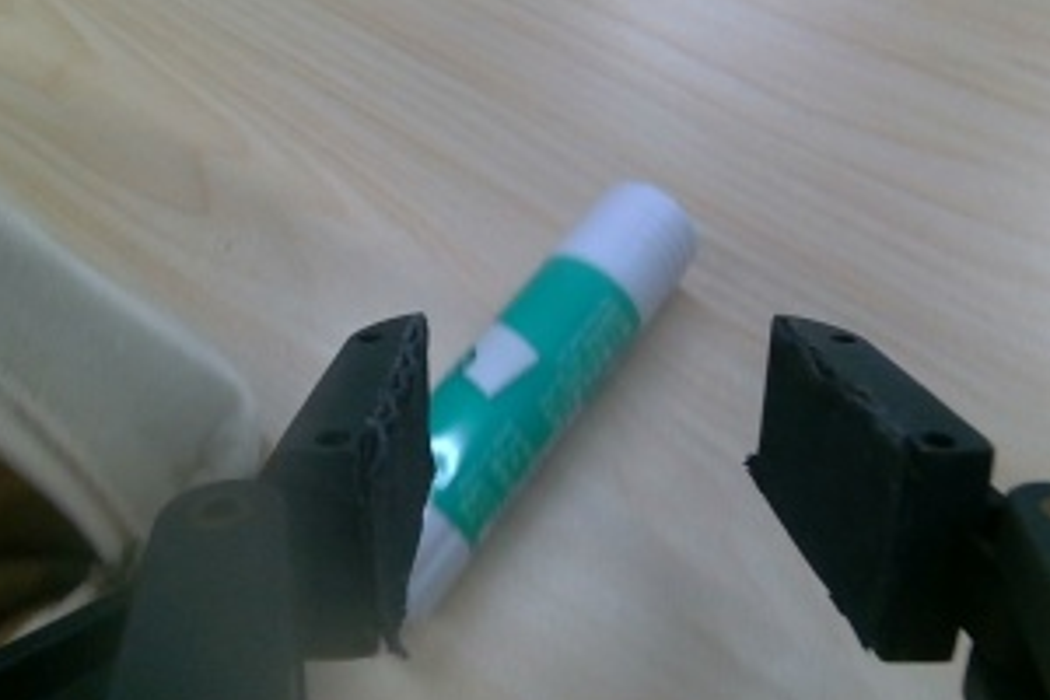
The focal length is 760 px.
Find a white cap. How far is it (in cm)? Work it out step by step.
Position in the image: (631, 236)
Opposite edges: (594, 209), (676, 274)
Size in the image = √((676 − 594)² + (274 − 209)²) = 105 px
Physical size ≈ 2.2 cm
Distance = focal length × physical size / size in the image = 760 × 2.2 / 105 = 15.9 cm
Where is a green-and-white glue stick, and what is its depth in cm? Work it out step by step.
Position in the image: (523, 379)
Opposite edges: (467, 353), (565, 426)
Size in the image = √((565 − 467)² + (426 − 353)²) = 122 px
Physical size ≈ 2.3 cm
Distance = focal length × physical size / size in the image = 760 × 2.3 / 122 = 14.3 cm
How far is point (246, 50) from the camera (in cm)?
24.1
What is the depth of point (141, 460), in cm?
11.8
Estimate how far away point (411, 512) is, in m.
0.09
